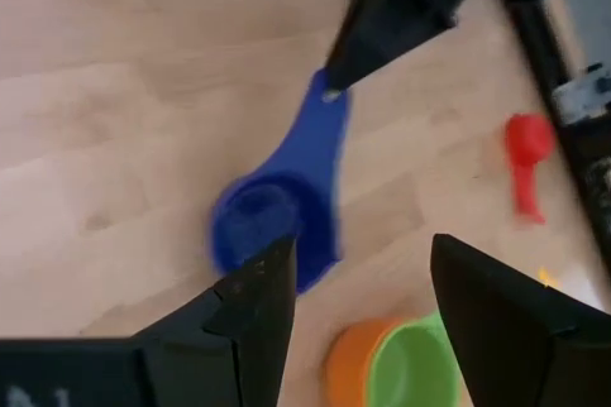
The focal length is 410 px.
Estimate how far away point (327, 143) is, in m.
0.255
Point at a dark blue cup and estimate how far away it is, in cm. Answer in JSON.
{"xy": [281, 202], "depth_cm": 26.7}
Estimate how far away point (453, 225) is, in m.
0.394
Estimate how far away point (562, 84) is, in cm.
54.2
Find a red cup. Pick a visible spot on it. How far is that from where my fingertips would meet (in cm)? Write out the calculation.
Where the fingertips would meet: pixel (366, 258), depth ≈ 11.0 cm
Red cup: pixel (525, 157), depth ≈ 46.5 cm
Forward = object depth − fingertip depth = 46.5 − 11.0 = 35.5 cm
Right of the fingertips ≈ 21.5 cm
Down from the fingertips ≈ -5.3 cm
Straight-line distance = √(forward² + right² + down²) = √(35.5² + 21.5² + (-5.3)²) = 41.8 cm
